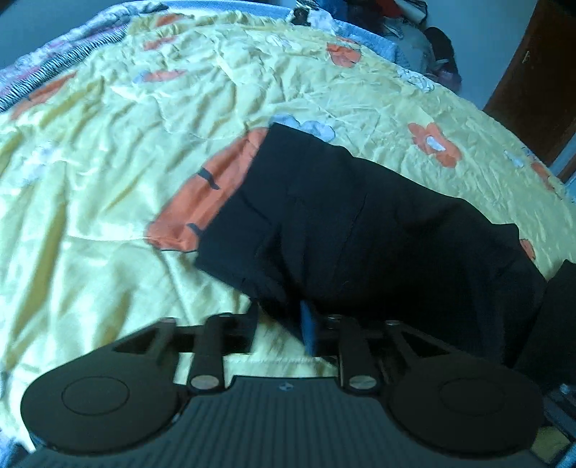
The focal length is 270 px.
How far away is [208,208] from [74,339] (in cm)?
14.3

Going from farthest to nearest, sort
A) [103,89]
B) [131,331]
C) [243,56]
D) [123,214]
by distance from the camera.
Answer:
[243,56]
[103,89]
[123,214]
[131,331]

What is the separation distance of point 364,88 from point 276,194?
0.334 m

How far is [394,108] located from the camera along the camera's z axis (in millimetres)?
369

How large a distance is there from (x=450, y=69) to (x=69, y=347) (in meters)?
2.436

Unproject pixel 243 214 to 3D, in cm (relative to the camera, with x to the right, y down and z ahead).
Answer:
(-2.8, -1.9, 17.7)

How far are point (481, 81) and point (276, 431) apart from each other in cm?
269.2

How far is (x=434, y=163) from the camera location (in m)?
0.306

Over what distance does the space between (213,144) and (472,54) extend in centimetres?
251.0

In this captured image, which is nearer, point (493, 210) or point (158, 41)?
point (493, 210)

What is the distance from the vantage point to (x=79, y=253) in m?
0.164

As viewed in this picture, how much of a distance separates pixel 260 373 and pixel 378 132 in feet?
1.010

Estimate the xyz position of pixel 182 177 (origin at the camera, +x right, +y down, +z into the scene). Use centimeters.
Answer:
(-9.0, -5.7, 21.8)

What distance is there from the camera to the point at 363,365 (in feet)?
0.221

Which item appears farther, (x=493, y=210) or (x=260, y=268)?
(x=493, y=210)

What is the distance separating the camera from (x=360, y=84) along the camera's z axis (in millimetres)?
396

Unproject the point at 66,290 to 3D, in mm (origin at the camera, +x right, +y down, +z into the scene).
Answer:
(-161, 35, 147)

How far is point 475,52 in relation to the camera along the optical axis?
1.397 metres

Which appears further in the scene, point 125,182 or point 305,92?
point 305,92

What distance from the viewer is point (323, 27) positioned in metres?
0.642

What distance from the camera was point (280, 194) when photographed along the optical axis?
7.29 inches

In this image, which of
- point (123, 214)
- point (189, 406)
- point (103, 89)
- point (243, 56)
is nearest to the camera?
point (189, 406)

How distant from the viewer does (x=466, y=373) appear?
0.055 m
